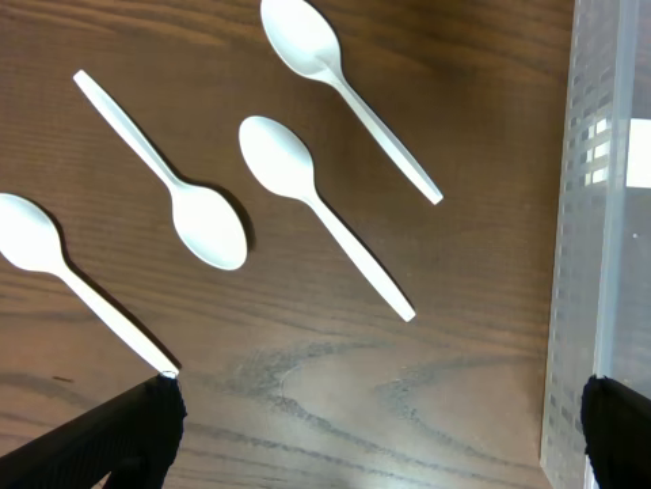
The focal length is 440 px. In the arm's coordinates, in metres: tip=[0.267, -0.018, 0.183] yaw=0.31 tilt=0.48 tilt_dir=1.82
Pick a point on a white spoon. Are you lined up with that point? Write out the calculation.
White spoon: at (19, 226)
Going straight down, the gripper lands at: (366, 302)
Gap right in the picture ≈ -0.227 m
Gap up in the picture ≈ 0.046 m
Picture right, in the arm's axes = (cos(yaw), sin(yaw)) = (cos(0.31), sin(0.31)) = (0.952, 0.305)
Picture up, in the arm's axes = (-sin(yaw), cos(yaw)) = (-0.305, 0.952)
Move = gap right × picture right + gap up × picture up = -0.227 × (0.952, 0.305) + 0.046 × (-0.305, 0.952) = (-0.230, -0.025) m
New position = tip + move = (0.267, -0.018) + (-0.230, -0.025) = (0.037, -0.043) m
Distance to move = √((-0.230)² + (-0.025)²) = 0.231 m
Lined up (within 0.02 m)? 0.231 ≥ 0.02, so no
